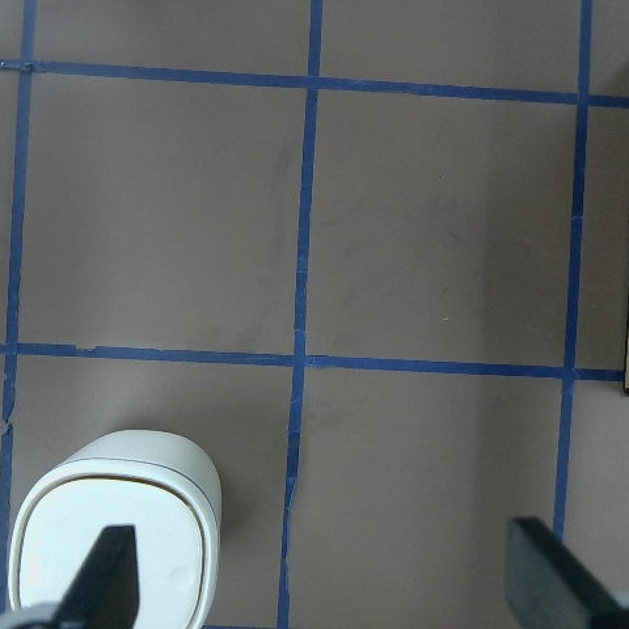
Relative to the hand, does the can at x=167, y=526 fall on the left or right? -> Left
How much more forward travel do the fingers need to be level with the can at x=167, y=526? -> 21.9 cm
